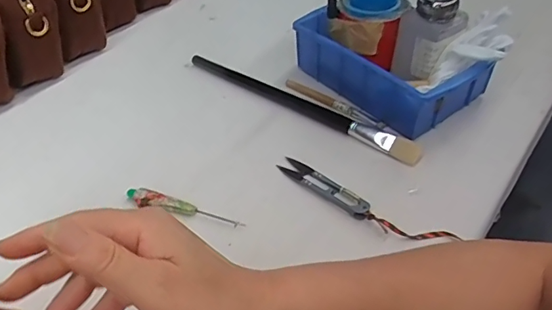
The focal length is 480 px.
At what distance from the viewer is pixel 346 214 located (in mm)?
427

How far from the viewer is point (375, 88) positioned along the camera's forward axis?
19.57 inches

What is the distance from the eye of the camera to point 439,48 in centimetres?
48.8

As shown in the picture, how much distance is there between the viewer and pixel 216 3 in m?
0.722

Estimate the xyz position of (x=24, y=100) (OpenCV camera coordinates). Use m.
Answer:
(-0.304, -0.066, 0.576)

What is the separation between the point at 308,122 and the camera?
1.713ft

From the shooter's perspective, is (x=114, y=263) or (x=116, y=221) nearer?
(x=114, y=263)

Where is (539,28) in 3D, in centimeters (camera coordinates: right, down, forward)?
(41.2, -19.8, 75.5)

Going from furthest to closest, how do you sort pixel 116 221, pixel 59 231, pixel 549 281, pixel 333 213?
pixel 333 213, pixel 549 281, pixel 116 221, pixel 59 231

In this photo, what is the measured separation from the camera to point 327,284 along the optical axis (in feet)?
0.933

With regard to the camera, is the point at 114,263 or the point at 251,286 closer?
the point at 114,263

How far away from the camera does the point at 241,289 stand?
0.257 metres

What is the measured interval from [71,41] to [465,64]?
46.3 centimetres

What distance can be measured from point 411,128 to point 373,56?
113 mm

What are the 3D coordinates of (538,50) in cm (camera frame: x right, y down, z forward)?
(45.7, -18.1, 83.9)

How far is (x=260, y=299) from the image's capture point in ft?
0.849

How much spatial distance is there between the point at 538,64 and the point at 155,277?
0.882 m

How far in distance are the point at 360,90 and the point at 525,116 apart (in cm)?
75.9

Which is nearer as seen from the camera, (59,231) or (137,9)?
(59,231)

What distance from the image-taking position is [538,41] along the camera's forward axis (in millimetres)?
810

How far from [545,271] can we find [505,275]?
32mm

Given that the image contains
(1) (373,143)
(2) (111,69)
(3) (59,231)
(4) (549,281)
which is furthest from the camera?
(2) (111,69)

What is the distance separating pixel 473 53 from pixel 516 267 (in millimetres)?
234
